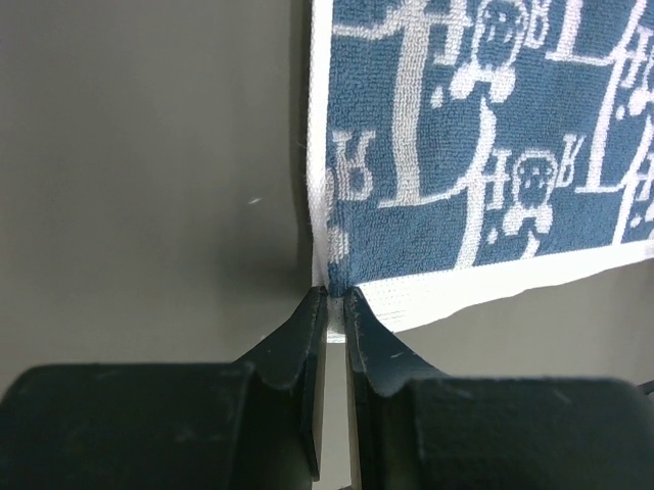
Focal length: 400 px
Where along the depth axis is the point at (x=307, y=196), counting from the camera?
Approx. 14.1 cm

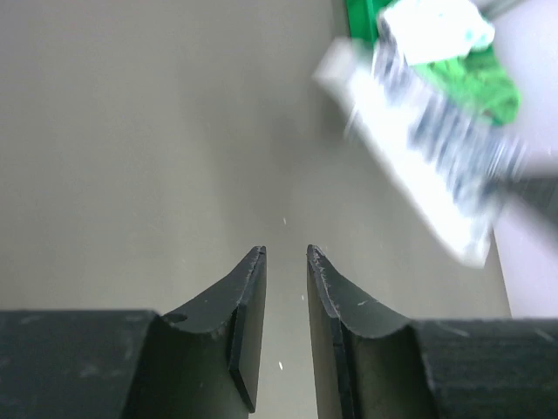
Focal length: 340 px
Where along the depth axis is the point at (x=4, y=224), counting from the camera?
Approx. 31.0 cm

